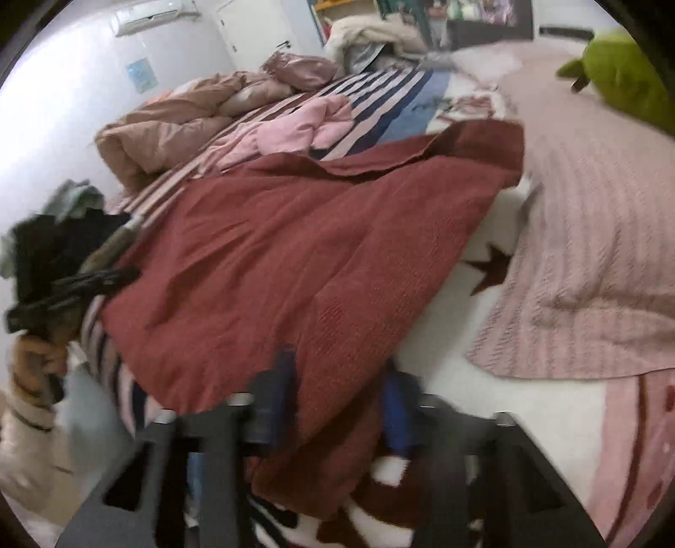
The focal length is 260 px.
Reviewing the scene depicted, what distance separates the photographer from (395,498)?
0.284 feet

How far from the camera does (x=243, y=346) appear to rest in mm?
144

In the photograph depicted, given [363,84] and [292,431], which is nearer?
[292,431]

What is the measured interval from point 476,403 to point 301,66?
3.789ft

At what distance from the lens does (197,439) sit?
2.39 inches

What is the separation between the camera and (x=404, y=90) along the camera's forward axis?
1.740 ft

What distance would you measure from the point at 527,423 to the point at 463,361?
5.0cm

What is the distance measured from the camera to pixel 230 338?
0.499 feet

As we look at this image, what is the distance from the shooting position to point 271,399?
7.9cm

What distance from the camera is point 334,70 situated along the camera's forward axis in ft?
2.74

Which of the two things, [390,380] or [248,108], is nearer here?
[390,380]

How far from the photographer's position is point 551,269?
0.10 meters

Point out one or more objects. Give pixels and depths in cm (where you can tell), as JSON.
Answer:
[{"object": "brown duvet", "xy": [169, 127], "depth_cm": 61.1}, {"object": "pink knitted pillow", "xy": [591, 253]}]

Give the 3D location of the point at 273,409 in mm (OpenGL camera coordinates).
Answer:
(-19, -39, -75)

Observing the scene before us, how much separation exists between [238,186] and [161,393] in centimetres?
21.5

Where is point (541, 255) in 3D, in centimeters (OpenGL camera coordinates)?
(12.5, 1.8, -11.6)

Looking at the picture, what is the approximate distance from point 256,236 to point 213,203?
0.10m

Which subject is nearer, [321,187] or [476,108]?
[321,187]
